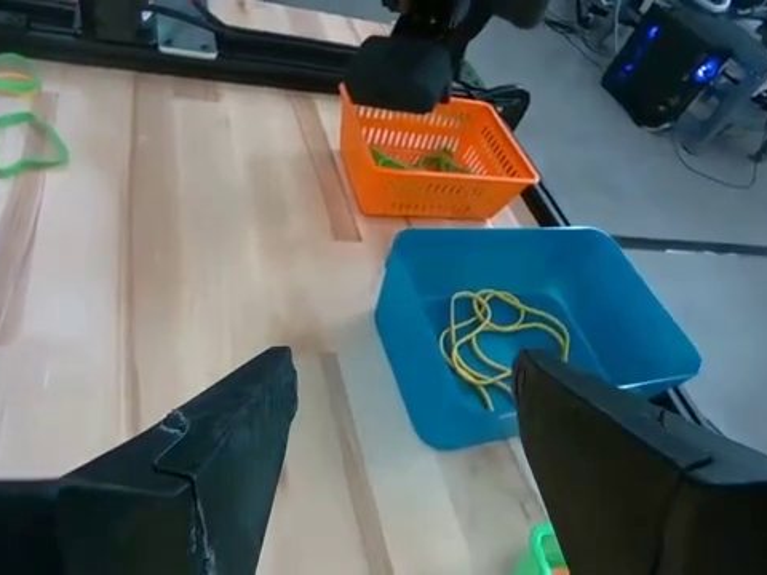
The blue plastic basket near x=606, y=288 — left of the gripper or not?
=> nope
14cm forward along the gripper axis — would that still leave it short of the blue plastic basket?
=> yep
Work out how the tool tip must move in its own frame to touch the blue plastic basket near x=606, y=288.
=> 17.0cm to the right, 8.4cm down, 26.3cm forward
